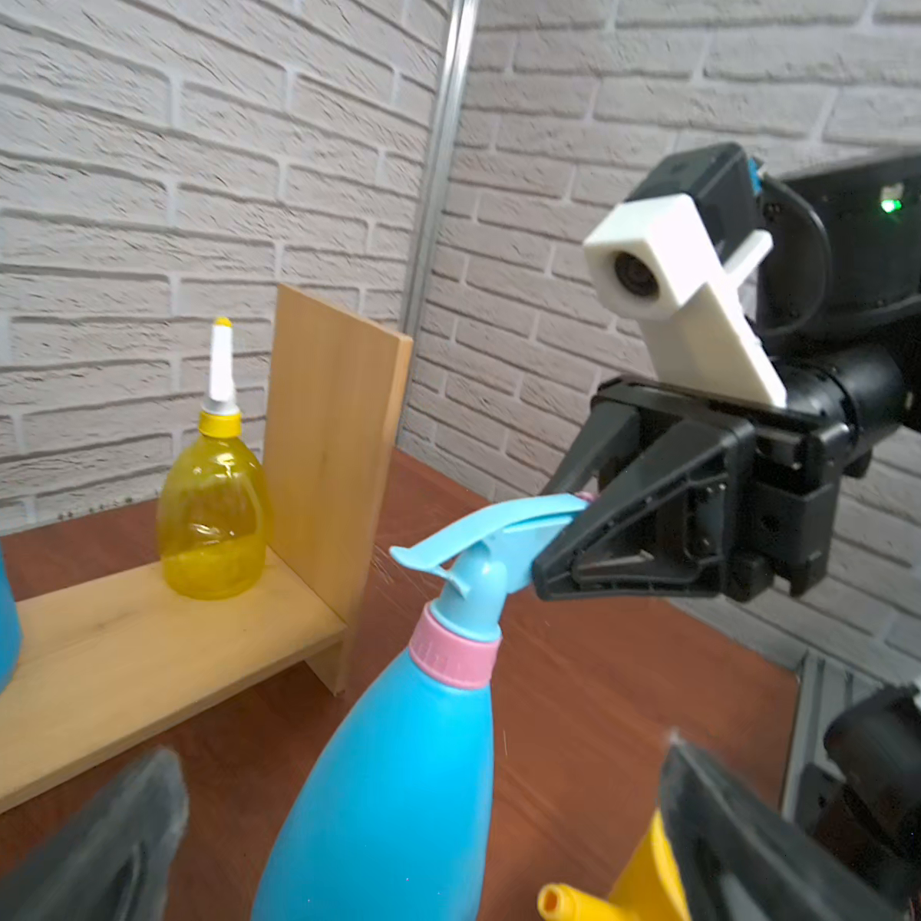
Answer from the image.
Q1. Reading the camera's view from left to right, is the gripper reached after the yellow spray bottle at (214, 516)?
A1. Yes.

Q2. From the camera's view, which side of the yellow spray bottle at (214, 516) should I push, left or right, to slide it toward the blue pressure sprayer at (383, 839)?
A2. Left.

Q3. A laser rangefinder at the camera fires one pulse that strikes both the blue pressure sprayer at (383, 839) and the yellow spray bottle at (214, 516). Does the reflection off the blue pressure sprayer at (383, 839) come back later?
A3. No.

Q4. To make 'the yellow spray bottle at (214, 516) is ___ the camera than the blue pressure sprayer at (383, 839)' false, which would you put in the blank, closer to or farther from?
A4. Closer to.

